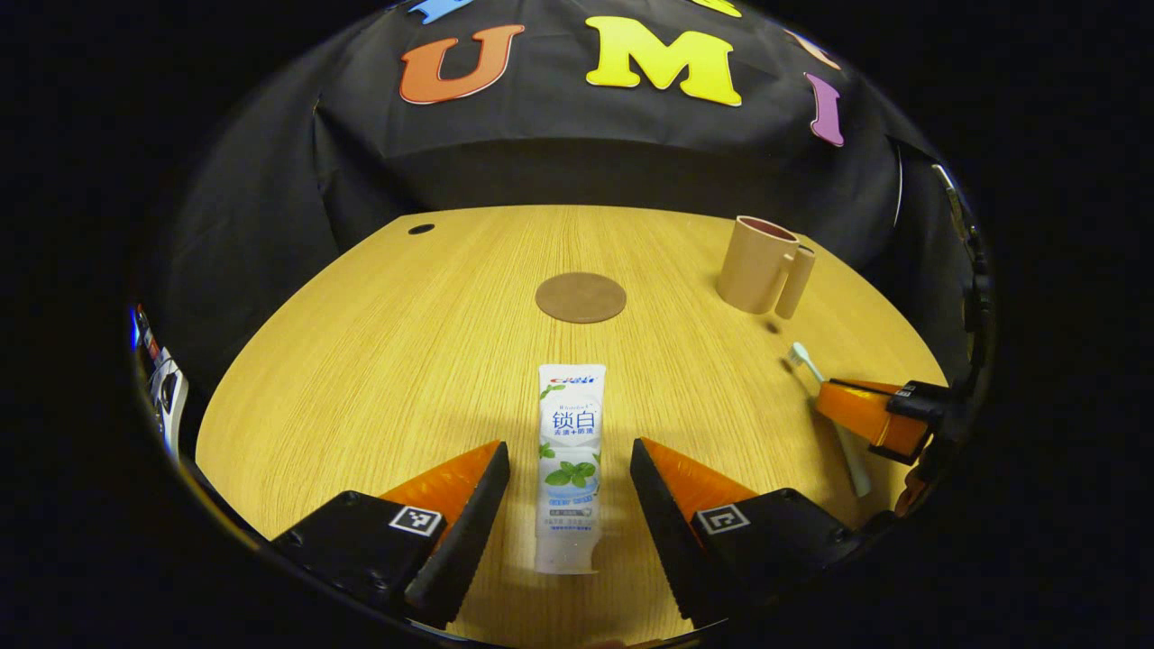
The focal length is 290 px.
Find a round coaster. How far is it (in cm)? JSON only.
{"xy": [579, 296], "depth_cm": 28.4}
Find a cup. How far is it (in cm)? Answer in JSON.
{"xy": [767, 267], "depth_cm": 22.5}
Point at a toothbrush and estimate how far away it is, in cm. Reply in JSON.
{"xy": [799, 357], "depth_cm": 19.3}
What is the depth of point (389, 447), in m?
0.146
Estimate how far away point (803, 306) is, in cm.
28.9
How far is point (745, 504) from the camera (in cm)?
6.9
